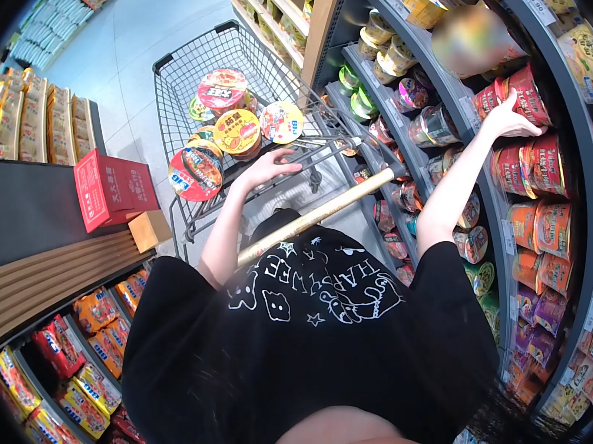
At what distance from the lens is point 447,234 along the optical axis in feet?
1.054

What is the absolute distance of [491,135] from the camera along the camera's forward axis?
268mm

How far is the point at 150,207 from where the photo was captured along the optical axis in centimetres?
117.0

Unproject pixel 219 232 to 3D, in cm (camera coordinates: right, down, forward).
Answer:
(-13.1, 1.8, 37.4)

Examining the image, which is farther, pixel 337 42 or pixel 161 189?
pixel 161 189

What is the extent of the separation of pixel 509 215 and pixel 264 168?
61.1 centimetres

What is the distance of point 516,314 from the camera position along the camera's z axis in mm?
411

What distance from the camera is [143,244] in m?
1.076

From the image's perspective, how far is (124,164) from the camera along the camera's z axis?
952 mm

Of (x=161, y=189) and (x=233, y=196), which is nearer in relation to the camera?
(x=233, y=196)

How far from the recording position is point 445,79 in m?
0.357

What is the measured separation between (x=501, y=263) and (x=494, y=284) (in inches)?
14.42

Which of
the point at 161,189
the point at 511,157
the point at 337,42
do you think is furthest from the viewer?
the point at 161,189

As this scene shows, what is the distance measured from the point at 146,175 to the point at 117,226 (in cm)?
36.8

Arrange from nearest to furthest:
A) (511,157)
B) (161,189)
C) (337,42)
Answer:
(511,157), (337,42), (161,189)

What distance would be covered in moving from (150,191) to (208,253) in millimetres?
1152

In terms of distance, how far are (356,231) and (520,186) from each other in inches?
42.59

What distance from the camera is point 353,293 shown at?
0.281m

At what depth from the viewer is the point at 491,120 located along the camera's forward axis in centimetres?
25.7

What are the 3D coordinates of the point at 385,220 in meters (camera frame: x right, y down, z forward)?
(0.478, -0.011, 1.167)

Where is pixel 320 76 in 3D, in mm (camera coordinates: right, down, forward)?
(97, -622, 822)

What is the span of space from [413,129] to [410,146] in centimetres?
5.9
